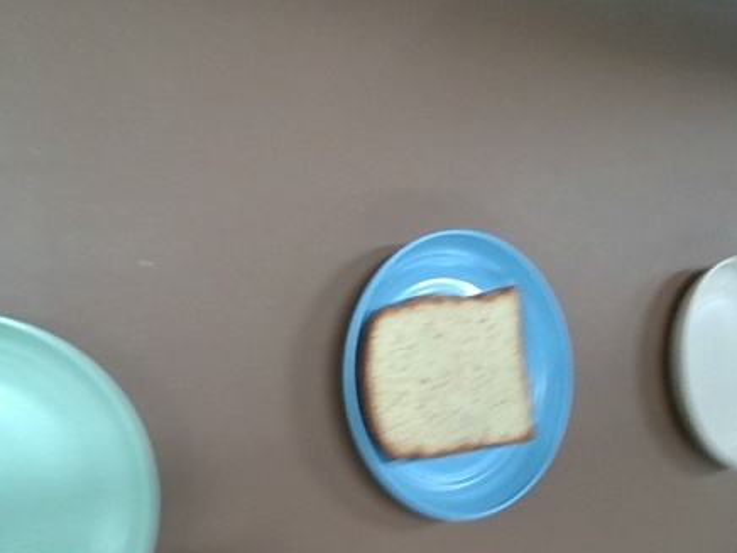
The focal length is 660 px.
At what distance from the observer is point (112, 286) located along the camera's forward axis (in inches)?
13.86

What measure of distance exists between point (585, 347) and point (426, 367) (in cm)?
18.9

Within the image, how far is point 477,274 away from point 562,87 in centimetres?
20.0

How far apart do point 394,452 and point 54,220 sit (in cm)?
24.3

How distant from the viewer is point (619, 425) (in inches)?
22.52

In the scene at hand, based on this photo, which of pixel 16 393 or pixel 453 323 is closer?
pixel 16 393

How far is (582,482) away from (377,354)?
0.240 metres

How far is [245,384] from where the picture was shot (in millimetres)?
389

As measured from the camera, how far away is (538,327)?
50.4 centimetres

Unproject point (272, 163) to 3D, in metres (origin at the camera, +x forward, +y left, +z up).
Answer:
(0.418, 0.061, 0.071)

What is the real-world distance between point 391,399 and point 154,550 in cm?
16.7

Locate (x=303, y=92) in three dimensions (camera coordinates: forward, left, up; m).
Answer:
(0.437, 0.043, 0.120)

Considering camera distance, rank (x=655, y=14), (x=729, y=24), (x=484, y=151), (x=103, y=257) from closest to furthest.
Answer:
(x=103, y=257), (x=484, y=151), (x=655, y=14), (x=729, y=24)

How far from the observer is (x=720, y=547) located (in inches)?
24.90

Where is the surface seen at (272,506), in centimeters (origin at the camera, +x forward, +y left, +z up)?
(38.7, 5.8, -14.1)

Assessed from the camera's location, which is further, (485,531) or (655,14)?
(655,14)

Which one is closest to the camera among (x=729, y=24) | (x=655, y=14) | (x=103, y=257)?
(x=103, y=257)

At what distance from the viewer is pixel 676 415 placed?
2.024ft

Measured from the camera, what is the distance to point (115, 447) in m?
0.324

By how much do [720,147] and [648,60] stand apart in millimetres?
131

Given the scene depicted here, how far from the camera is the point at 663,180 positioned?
644mm

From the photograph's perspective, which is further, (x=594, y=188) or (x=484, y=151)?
(x=594, y=188)

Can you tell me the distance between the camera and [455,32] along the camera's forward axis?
20.42 inches
